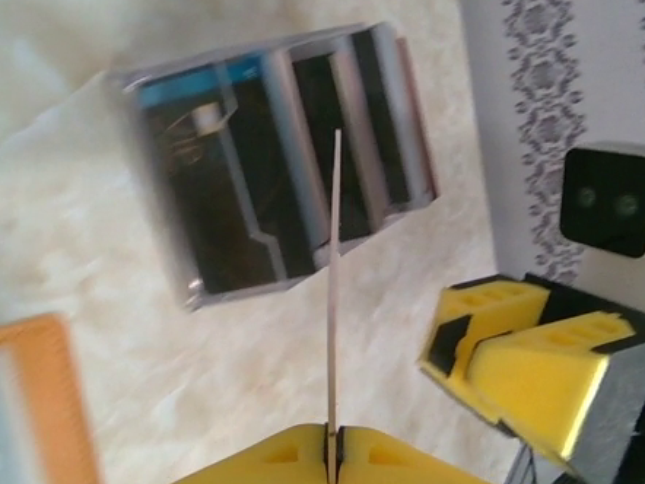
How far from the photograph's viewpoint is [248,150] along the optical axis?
0.237 metres

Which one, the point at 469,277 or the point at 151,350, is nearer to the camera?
the point at 151,350

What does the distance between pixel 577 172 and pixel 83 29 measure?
207mm

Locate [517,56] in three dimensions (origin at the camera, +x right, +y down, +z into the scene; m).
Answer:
(0.217, -0.207, 0.636)

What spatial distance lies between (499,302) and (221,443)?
0.488 feet

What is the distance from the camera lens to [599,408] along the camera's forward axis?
0.174m

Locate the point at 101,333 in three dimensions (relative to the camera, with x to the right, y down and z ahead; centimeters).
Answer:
(-8.6, 3.6, 22.3)

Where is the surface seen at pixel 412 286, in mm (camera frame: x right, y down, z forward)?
(73, 36, 468)

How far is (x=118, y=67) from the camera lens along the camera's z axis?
0.240 m

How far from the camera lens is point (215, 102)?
0.232m

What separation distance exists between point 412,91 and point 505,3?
422 millimetres

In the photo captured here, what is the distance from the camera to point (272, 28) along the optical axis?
0.331 meters

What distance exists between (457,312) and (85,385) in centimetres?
14.1

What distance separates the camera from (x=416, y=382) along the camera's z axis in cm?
46.0

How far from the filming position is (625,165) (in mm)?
218

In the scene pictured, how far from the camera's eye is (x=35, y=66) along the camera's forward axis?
20.9 cm

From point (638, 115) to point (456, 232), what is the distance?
0.233 meters

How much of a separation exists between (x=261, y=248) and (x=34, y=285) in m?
0.089

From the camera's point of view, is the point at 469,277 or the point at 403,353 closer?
the point at 403,353

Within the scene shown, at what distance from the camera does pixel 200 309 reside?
269 millimetres

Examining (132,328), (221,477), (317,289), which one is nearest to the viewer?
(221,477)

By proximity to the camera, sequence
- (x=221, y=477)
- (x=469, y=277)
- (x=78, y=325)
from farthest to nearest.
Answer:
(x=469, y=277) > (x=78, y=325) > (x=221, y=477)
